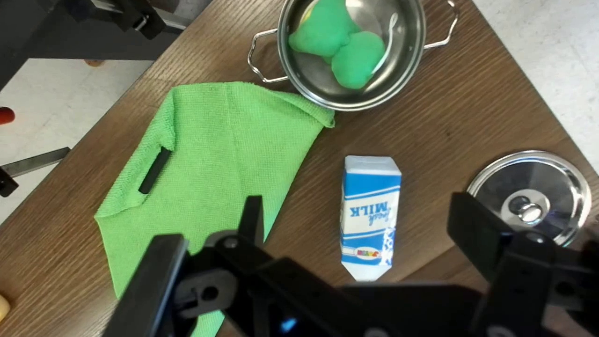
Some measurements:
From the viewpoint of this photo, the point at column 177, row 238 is 11.3 centimetres away.
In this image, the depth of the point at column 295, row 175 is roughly 29.6 centimetres.
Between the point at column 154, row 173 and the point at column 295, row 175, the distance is 12.2 centimetres.
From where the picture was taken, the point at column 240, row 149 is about 28.5 centimetres away.
